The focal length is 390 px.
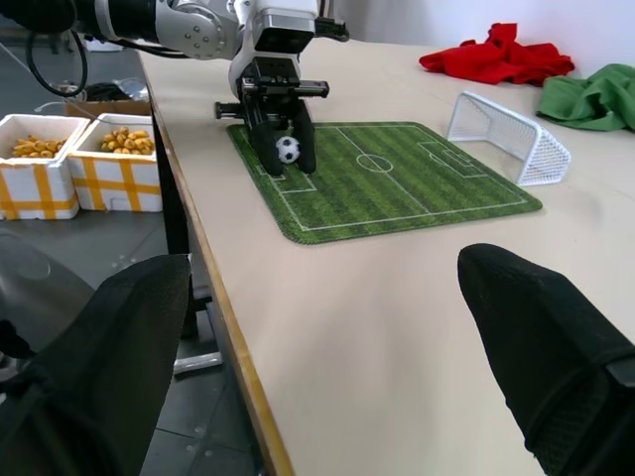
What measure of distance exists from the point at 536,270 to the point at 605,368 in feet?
0.079

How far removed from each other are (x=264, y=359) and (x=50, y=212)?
1390mm

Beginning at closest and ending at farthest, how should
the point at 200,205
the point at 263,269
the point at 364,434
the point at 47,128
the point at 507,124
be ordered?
1. the point at 364,434
2. the point at 263,269
3. the point at 200,205
4. the point at 507,124
5. the point at 47,128

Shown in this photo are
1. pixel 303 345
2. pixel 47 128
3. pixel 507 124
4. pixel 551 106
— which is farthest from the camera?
pixel 47 128

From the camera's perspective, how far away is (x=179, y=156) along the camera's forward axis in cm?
32.2

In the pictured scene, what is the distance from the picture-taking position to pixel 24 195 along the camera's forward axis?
1.223 metres

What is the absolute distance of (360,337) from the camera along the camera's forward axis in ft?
0.620

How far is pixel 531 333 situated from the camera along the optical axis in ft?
0.234

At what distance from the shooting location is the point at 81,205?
135.0 centimetres

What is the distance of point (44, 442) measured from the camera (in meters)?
0.055

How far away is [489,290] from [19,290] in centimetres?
39.6

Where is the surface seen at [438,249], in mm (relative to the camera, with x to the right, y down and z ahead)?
(82, 11, 259)

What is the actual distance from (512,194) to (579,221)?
2.18 inches

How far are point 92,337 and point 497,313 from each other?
7.8 cm

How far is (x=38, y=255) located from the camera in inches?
15.12

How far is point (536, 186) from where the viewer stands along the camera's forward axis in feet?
1.199

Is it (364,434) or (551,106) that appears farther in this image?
(551,106)

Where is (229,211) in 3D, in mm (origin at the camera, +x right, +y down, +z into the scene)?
(-56, -15, 266)

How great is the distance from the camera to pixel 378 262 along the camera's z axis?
0.788ft

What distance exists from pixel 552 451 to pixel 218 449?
0.945m

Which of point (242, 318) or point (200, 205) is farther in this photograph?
point (200, 205)

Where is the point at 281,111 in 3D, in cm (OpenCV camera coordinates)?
(-2.8, -10.7, 34.5)

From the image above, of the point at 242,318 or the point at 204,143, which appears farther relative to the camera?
the point at 204,143
